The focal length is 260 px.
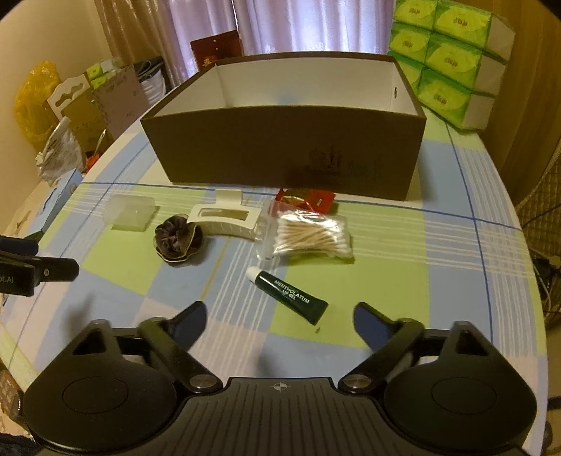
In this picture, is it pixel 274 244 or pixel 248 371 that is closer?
pixel 248 371

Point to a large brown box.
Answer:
(281, 147)

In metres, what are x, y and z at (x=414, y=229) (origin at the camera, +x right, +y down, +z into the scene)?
(0.152, -0.010, 0.257)

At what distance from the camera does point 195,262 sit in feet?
0.889

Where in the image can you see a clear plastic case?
[133, 212]

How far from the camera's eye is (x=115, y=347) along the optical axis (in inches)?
2.44

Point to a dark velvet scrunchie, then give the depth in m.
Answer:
(179, 242), 0.250 m

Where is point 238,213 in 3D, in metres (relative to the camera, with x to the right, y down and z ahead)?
(-0.043, -0.028, 0.280)

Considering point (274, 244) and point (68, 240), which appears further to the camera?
point (68, 240)

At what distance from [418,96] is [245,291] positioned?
1.639ft

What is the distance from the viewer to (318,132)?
242mm

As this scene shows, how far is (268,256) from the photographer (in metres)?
0.247

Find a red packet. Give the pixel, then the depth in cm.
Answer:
(305,200), 27.3 cm

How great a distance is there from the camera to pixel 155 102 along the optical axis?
1250mm

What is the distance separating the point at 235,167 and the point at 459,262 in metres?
0.285

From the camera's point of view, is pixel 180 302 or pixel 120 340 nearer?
pixel 120 340

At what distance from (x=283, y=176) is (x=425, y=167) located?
0.205 m

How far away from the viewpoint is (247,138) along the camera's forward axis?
10.57 inches

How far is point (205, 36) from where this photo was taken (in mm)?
1099

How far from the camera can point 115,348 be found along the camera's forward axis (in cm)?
6.1

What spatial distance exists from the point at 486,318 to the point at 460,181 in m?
0.199
